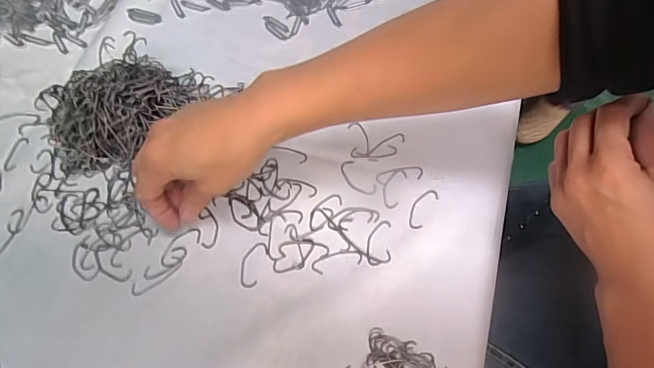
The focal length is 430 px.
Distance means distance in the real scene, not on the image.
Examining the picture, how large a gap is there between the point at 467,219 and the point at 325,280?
126 mm

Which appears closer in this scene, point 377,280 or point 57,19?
point 377,280

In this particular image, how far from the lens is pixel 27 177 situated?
406 mm

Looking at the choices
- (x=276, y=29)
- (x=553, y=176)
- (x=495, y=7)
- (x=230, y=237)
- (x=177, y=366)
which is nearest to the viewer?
(x=495, y=7)

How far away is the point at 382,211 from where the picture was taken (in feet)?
1.18

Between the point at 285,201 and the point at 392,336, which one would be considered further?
the point at 285,201

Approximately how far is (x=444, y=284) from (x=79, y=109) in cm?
33.0

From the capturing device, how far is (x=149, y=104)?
0.40 metres

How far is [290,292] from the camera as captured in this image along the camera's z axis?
1.109ft

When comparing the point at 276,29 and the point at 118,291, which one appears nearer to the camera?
the point at 118,291

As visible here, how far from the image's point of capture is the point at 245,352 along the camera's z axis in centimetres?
32.1

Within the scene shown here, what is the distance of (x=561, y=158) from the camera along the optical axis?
0.28 meters

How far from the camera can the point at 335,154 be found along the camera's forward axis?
0.39 metres

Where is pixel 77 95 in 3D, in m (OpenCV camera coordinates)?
(-0.205, -0.073, 0.392)

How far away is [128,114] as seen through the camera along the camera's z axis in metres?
0.38

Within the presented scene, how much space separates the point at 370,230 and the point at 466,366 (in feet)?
0.42

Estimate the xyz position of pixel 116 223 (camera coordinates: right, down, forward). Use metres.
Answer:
(-0.172, 0.033, 0.380)

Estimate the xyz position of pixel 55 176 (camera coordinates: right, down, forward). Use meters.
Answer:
(-0.232, -0.005, 0.404)

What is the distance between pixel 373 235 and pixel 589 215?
0.533 ft

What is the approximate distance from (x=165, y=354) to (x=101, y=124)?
0.635 ft

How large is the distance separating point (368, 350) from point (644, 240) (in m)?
0.20

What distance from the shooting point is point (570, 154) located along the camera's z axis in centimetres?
26.2

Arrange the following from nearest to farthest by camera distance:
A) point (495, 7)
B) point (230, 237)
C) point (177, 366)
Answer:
1. point (495, 7)
2. point (177, 366)
3. point (230, 237)
